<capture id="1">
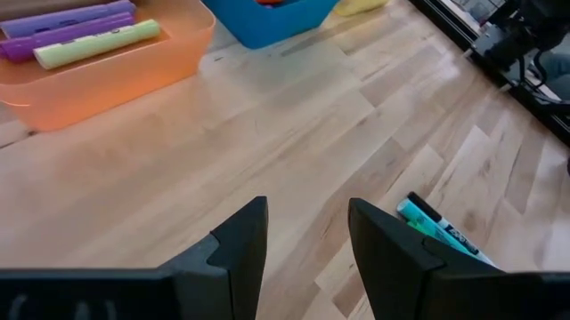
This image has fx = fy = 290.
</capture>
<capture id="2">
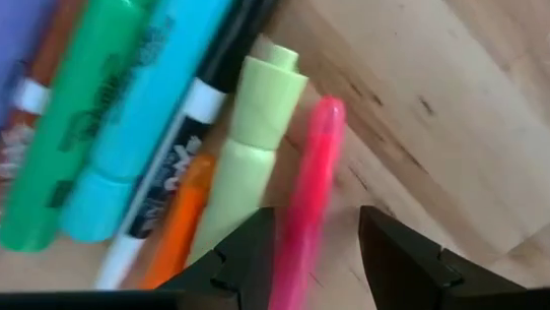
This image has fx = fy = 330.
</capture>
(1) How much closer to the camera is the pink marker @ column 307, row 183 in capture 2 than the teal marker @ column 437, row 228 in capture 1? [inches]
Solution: 8.7in
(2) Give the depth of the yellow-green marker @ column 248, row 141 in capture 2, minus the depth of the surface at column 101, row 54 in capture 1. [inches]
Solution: -7.6in
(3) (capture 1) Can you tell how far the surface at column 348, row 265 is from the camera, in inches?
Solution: 11.2in
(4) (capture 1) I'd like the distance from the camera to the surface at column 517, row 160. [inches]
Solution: 19.7in
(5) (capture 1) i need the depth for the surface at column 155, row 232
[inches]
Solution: 9.2in
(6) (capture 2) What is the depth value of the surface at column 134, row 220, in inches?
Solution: 4.5in
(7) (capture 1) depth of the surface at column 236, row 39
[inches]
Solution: 14.9in
